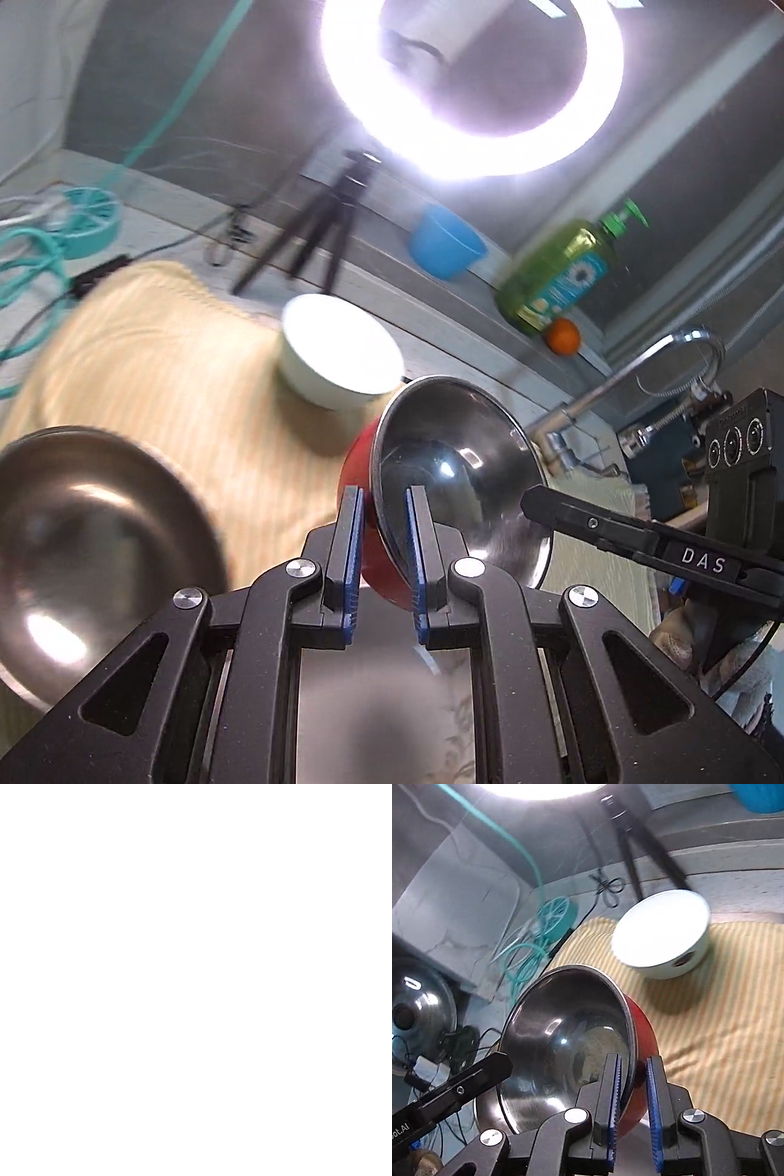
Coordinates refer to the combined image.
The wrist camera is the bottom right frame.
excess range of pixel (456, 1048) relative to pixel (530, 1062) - 41.5 centimetres
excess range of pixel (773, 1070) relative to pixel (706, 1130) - 11.0 centimetres
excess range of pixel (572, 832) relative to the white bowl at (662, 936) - 17.4 centimetres
